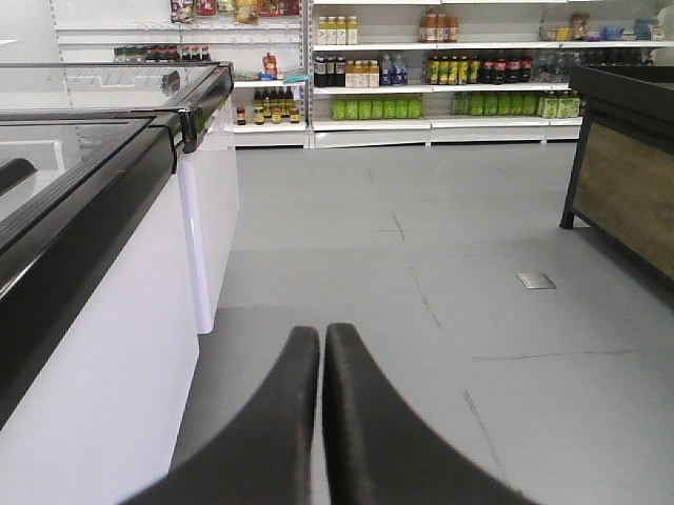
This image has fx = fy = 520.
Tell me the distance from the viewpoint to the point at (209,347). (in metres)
1.7 m.
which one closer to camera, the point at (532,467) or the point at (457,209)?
The point at (532,467).
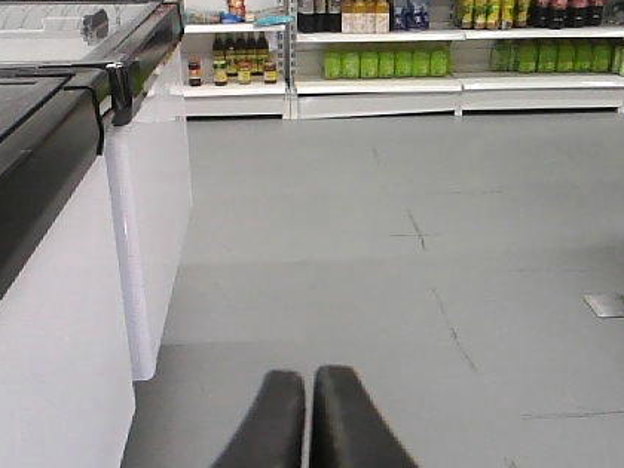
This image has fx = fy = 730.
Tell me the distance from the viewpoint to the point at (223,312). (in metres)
2.0 m.
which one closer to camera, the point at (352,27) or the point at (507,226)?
The point at (507,226).
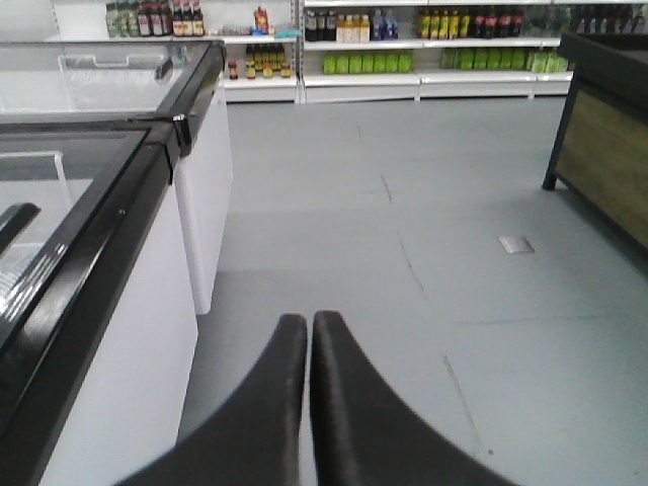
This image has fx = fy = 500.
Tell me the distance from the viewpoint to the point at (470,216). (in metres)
2.3 m.
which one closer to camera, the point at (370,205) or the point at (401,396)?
The point at (401,396).
